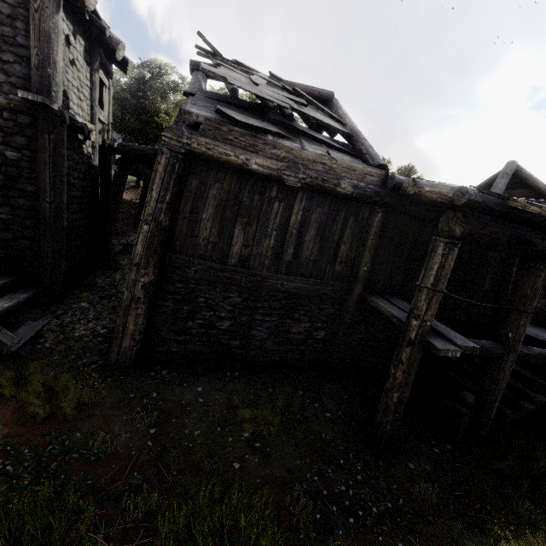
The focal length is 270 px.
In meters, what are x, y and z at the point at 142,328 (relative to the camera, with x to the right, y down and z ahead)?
(-2.76, 1.17, 5.79)

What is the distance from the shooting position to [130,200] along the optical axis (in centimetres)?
1872

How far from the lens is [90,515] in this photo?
328cm

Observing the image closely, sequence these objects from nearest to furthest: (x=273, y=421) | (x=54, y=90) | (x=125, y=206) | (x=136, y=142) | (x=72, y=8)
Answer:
(x=273, y=421) → (x=54, y=90) → (x=72, y=8) → (x=125, y=206) → (x=136, y=142)

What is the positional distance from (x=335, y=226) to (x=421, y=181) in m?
1.98

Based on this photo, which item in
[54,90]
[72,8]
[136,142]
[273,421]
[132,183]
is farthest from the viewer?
[132,183]

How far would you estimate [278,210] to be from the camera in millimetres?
6199

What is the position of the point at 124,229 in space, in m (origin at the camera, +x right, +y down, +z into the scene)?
(-7.36, -2.13, 13.49)

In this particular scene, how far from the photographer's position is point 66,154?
7.34m

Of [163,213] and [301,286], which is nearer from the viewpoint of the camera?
[163,213]

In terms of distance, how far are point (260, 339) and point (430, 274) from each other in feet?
12.9

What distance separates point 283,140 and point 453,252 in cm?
431

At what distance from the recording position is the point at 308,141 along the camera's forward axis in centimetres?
693

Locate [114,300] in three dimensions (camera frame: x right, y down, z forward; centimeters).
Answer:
(-466, 82, 803)

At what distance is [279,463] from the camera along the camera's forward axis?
4.51 m

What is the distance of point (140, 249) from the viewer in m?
5.41

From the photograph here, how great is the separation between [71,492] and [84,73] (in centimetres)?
1042

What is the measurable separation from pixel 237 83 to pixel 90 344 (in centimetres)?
699

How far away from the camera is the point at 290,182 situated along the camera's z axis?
237 inches

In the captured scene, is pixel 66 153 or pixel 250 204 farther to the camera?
pixel 66 153

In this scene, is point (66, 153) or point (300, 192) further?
point (66, 153)

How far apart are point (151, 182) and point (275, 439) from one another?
17.8 feet

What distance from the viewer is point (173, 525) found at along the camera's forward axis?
3.15m
